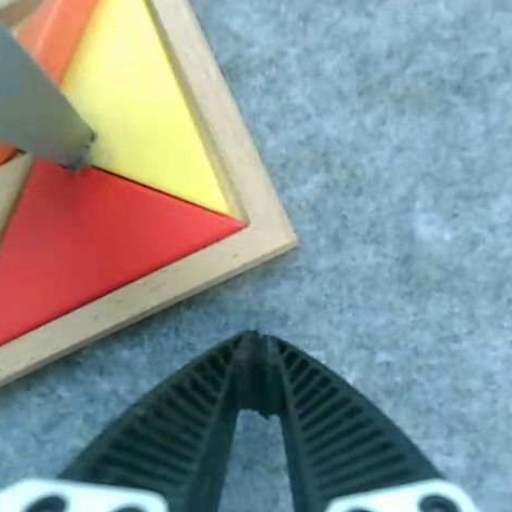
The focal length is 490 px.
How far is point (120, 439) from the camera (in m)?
0.085
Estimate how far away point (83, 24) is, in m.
0.148
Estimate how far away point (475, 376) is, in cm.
12.7
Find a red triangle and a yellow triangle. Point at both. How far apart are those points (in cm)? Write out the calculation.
Red triangle: pixel (88, 231), depth: about 14.0 cm
Yellow triangle: pixel (121, 84), depth: about 14.4 cm
Offset across the image: about 4.4 cm
Depth offset = 14.4 - 14.0 = 0.4 cm
Total distance = sqrt(offset across the image^2 + depth offset^2) = sqrt(4.4^2 + 0.4^2) = 4.4 cm
